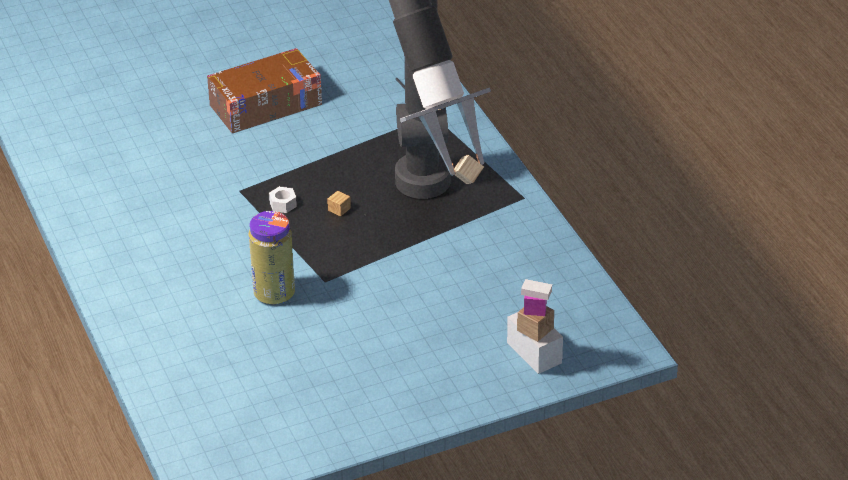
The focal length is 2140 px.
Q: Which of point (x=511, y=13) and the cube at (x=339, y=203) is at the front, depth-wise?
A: the cube at (x=339, y=203)
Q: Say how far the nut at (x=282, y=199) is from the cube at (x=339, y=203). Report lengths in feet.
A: 0.3 ft
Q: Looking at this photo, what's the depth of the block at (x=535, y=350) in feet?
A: 10.1 ft
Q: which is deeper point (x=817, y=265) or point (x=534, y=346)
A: point (x=817, y=265)
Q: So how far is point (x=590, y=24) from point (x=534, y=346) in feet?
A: 8.3 ft
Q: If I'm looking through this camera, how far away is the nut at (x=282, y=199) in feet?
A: 11.3 ft
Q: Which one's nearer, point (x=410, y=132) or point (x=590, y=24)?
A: point (x=410, y=132)
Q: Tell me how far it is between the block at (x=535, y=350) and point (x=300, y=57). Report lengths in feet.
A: 2.6 ft
